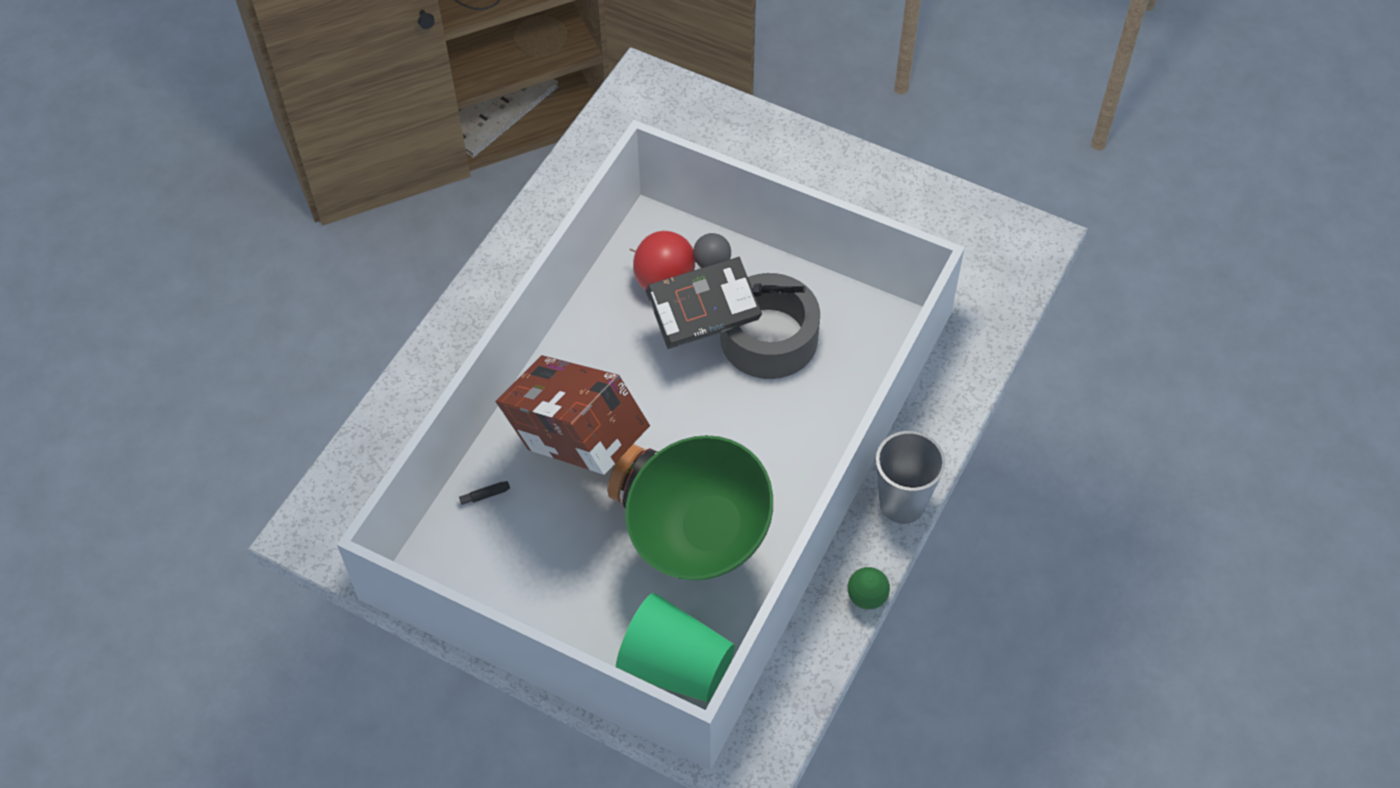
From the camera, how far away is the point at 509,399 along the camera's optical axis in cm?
170.8

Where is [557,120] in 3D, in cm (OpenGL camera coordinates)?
(-26.4, 50.6, -318.2)

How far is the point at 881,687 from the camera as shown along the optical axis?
2.593 m

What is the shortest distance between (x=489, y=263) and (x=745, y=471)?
45.6cm

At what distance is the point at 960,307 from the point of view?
1933mm

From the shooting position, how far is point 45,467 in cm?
281.0

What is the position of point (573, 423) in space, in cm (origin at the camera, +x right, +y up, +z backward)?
(-12.0, -2.8, -162.7)

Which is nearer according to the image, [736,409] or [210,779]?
[736,409]

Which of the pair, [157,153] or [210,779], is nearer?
[210,779]

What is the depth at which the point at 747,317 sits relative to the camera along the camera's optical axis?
72.42 inches

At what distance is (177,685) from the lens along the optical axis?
102.48 inches

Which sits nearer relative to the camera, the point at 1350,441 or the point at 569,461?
the point at 569,461

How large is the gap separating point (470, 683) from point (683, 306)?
993 millimetres

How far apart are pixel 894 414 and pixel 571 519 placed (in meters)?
0.361

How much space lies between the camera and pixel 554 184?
2.033 meters

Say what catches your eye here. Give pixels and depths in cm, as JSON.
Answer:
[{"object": "box", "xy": [703, 302], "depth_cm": 183.5}]

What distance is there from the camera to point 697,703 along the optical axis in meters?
1.677

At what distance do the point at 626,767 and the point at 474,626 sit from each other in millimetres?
953
